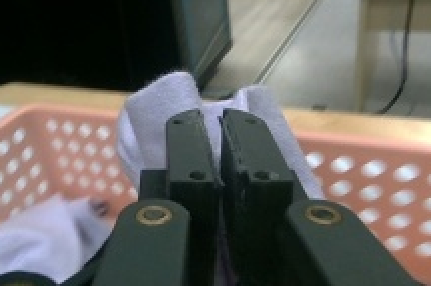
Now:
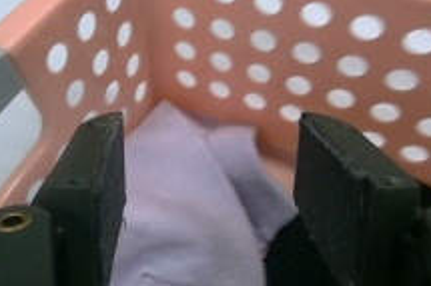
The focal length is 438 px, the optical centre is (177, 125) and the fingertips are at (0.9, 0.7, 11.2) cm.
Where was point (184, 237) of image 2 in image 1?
[38, 240]
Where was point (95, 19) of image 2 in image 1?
[8, 143]
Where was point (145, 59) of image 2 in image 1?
[43, 168]
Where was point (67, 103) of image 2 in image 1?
out of view
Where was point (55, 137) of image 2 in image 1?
out of view
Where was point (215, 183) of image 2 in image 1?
[64, 220]
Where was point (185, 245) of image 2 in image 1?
[38, 243]
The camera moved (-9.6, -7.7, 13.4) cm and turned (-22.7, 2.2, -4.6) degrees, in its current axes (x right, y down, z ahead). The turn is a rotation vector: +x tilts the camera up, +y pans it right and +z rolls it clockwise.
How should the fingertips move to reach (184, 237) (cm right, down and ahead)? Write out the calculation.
Match in image 1: (38, 240)
Lens distortion: small
With the camera's turn undone = (38, 240) rotated by (22.7, -2.2, 4.6) degrees = (20, 52)
Shift in y = 52 - 237 = -185 px
Pixels from centre = 52 - 125 = -73 px
Depth = (focal length · move down - pixels from centre · move ahead) / shift = (438 · (-7.7) - (-73) · 13.4) / (-185) = (-3372.6 - (-978.2)) / (-185) = -2394.4 / (-185) = 12.9 cm
Right of the camera = (x - centre x) · depth / focal length = (184 - 177) · 12.9 / 438 = 0.2 cm
Down from the camera = (y - centre y) · depth / focal length = (237 - 125) · 12.9 / 438 = 3.3 cm
Offset = (right, down, depth) - fingertips = (0.2, 3.3, 12.9) - (0.9, 0.7, 11.2) = (-0.7, 2.6, 1.7) cm
Between the fingers? no
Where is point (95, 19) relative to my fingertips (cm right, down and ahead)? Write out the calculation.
Match in image 1: (8, 143)
Lens distortion: small
With the camera's turn undone = (8, 143) rotated by (22.7, -2.2, 4.6) degrees = (-19, -55)
Shift in x = -19 - 95 = -114 px
Pixels from centre = -19 - 177 = -196 px
Depth = (focal length · move right - pixels from centre · move ahead) / shift = (438 · (-9.6) - (-196) · 13.4) / (-114) = (-4204.8 - (-2626.4)) / (-114) = -1578.4 / (-114) = 13.8 cm
Right of the camera = (x - centre x) · depth / focal length = (95 - 177) · 13.8 / 438 = -2.6 cm
Down from the camera = (y - centre y) · depth / focal length = (19 - 125) · 13.8 / 438 = -3.3 cm
Offset = (right, down, depth) - fingertips = (-2.6, -3.3, 13.8) - (0.9, 0.7, 11.2) = (-3.5, -4.0, 2.6) cm
Between the fingers? no
